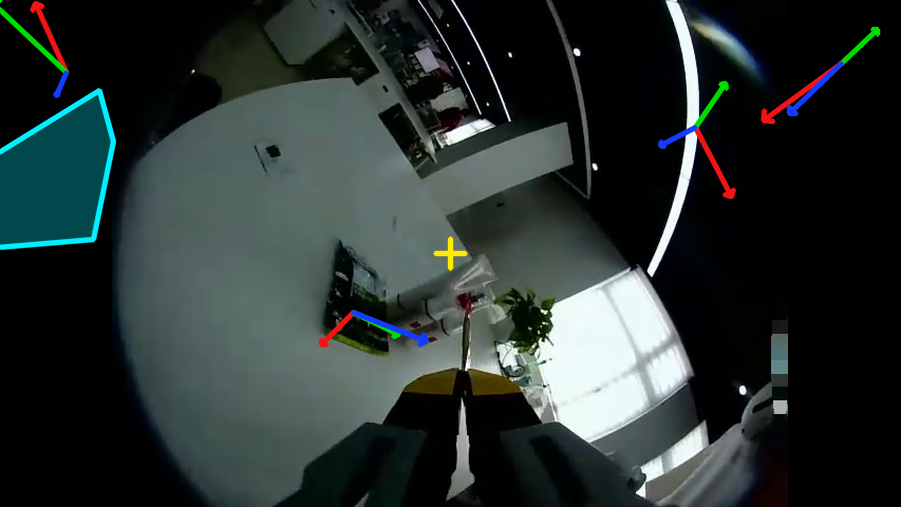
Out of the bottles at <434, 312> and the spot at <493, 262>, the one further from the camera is the spot at <493, 262>.
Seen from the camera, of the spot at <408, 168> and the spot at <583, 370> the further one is the spot at <583, 370>.
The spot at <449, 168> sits 254 cm from the camera.
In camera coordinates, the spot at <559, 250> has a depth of 283 cm.
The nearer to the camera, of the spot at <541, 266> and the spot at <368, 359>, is the spot at <368, 359>.
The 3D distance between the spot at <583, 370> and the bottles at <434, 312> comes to 242 cm.
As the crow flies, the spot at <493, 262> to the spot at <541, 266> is 66 cm.
